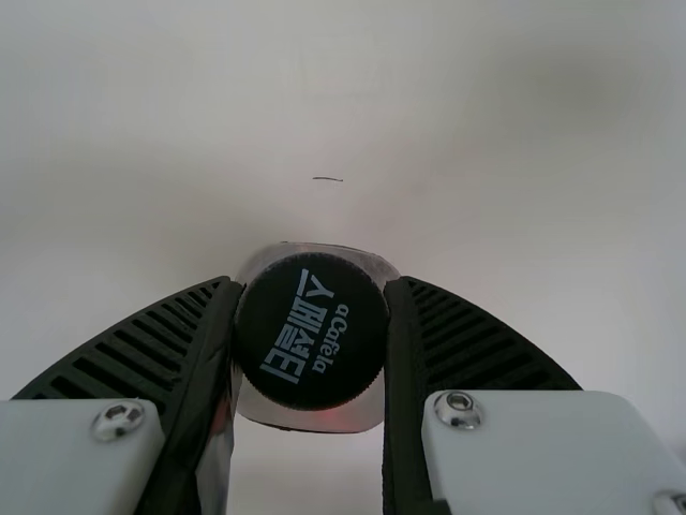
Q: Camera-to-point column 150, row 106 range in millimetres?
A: 309
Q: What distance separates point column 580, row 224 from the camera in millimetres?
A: 338
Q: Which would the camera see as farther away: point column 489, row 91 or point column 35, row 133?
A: point column 489, row 91
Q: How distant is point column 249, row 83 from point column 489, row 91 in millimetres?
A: 198
